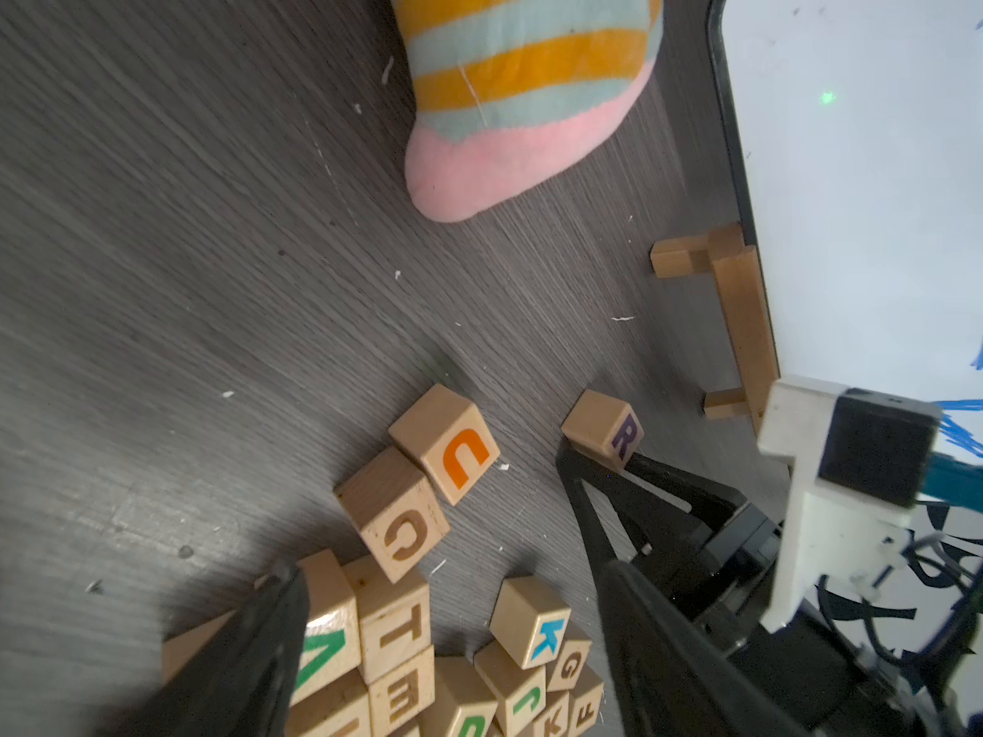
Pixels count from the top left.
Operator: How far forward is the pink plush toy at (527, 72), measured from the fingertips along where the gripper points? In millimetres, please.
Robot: 60 mm
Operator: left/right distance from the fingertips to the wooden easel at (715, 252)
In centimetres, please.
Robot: Right by 14.5 cm
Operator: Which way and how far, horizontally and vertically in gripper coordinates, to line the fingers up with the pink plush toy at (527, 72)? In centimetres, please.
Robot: Right by 2.1 cm, up by 10.1 cm
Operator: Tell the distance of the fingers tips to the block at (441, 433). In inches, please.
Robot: 2.5 in
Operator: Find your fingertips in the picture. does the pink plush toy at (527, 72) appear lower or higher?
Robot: Higher
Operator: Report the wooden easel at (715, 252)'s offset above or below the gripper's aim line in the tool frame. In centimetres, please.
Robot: Up by 3.5 cm
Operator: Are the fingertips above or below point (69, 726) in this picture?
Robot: Above
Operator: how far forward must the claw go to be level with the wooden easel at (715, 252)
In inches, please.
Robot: 6.2 in
